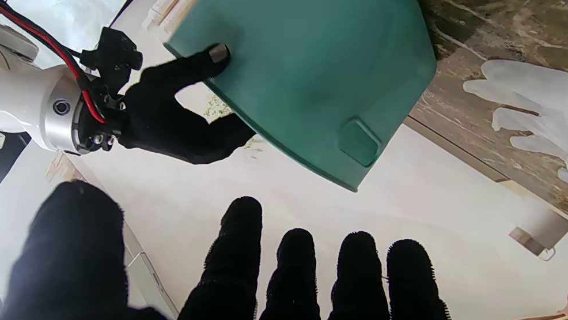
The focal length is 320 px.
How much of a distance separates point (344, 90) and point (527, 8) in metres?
0.115

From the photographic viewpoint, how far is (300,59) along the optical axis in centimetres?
23.5

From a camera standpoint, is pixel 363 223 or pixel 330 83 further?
pixel 363 223

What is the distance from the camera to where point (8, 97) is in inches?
9.78

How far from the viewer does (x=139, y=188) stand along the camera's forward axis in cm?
84.1

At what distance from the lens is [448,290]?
20.10 inches

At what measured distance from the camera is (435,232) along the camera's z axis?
54.6 centimetres

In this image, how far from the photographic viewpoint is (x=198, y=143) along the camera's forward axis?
0.280 meters

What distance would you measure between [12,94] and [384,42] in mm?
301

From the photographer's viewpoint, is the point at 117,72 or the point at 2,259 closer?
the point at 117,72

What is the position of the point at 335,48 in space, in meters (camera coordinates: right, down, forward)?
(0.037, -0.081, 0.236)

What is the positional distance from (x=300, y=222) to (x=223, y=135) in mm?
396

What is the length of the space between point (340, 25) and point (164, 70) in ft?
0.451

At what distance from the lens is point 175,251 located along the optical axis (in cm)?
73.9

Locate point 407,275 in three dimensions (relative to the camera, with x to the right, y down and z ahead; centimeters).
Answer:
(4.5, 4.2, 11.5)

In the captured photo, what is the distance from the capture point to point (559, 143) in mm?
277

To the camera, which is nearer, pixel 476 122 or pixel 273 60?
pixel 273 60

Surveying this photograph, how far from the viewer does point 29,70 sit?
25.9 cm

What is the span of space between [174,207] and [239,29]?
24.72 inches

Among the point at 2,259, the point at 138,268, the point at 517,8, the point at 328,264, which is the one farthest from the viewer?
the point at 2,259

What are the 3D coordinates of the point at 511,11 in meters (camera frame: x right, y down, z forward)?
(0.138, -0.090, 0.201)

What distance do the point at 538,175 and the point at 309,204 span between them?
1.220 ft

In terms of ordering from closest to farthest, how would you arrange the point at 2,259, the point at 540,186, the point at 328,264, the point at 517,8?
the point at 517,8 < the point at 540,186 < the point at 328,264 < the point at 2,259
